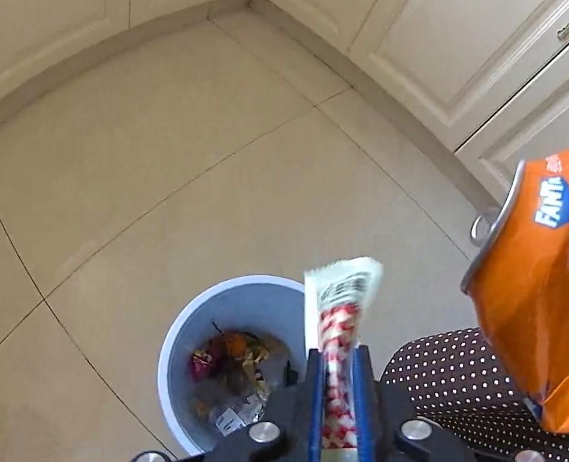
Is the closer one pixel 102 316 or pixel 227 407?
pixel 227 407

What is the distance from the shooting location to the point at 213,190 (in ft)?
2.476

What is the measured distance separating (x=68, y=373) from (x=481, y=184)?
102.0cm

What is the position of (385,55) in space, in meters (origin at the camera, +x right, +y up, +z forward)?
(0.244, 0.459, 0.855)

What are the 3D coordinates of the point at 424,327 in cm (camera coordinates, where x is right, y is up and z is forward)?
(30.3, -20.7, 74.3)

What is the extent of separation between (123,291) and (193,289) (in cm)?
13.2

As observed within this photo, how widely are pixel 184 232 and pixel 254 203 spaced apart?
0.157m

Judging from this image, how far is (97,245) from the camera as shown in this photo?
0.642m

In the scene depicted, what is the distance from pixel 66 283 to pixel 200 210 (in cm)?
30.3

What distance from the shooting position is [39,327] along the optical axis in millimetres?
547

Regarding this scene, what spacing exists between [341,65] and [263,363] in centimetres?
83.7

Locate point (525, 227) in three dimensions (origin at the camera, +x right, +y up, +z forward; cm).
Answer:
(6.1, 0.2, 8.0)

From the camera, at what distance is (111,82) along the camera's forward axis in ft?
2.655

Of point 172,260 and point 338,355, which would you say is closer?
point 338,355

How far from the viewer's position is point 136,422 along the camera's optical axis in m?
0.527

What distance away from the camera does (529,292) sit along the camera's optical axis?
7.8cm

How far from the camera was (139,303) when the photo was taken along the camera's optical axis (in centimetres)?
61.9

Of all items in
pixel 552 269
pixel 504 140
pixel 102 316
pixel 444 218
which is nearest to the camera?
pixel 552 269

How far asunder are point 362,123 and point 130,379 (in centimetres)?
81.8

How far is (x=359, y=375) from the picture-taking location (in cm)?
9.9

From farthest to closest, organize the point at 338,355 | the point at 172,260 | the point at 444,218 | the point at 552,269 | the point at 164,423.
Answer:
1. the point at 444,218
2. the point at 172,260
3. the point at 164,423
4. the point at 338,355
5. the point at 552,269

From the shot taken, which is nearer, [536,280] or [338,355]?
[536,280]

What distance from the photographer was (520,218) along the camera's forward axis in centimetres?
8.2
